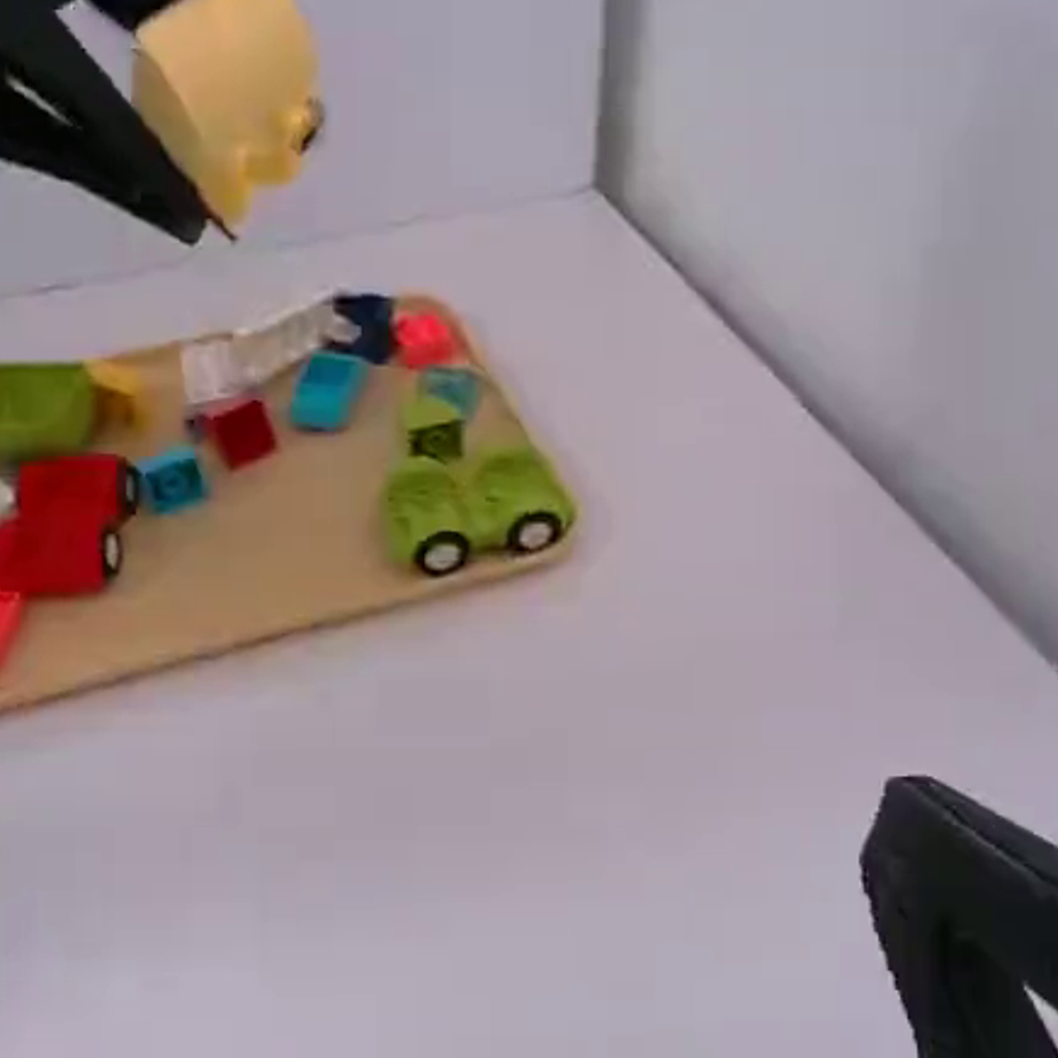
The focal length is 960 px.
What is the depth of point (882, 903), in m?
0.093
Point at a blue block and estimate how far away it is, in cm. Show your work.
Position in the image: (173, 476)
Edges: (146, 488), (201, 470)
Size in the image = sqrt((201 - 146)^2 + (488 - 470)^2) = 58 px
Real size ≈ 3.1 cm
Depth = focal length * real size / size in the image = 960 * 3.1 / 58 = 51.3 cm
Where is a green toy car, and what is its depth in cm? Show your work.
Position in the image: (513, 505)
Edges: (387, 526), (559, 483)
Size in the image = sqrt((559 - 387)^2 + (526 - 483)^2) = 177 px
Real size ≈ 9.1 cm
Depth = focal length * real size / size in the image = 960 * 9.1 / 177 = 49.4 cm
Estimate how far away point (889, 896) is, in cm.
9.1
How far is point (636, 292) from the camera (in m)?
0.683
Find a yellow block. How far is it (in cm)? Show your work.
Position in the image: (226, 57)
Edges: (181, 0), (297, 174)
Size in the image = sqrt((297 - 181)^2 + (174 - 0)^2) = 209 px
Real size ≈ 3.8 cm
Depth = focal length * real size / size in the image = 960 * 3.8 / 209 = 17.5 cm
